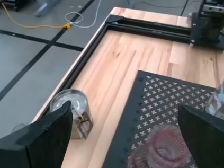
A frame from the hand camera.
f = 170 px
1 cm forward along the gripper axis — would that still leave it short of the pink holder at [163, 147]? Yes
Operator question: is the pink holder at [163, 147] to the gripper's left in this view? No
